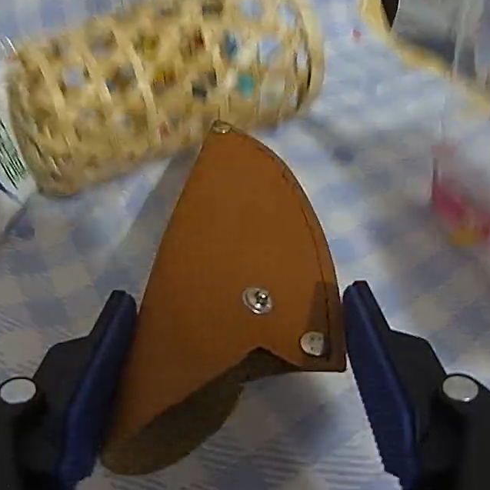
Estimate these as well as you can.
[request] Does the right side of the frame lie nearer to the woven bamboo basket near (130, 87) than the left side does?
A. no
B. yes
[reply] A. no
[request] Should the camera pan right to bring the woven bamboo basket near (130, 87) to the centre of the shot?
A. yes
B. no
[reply] B. no
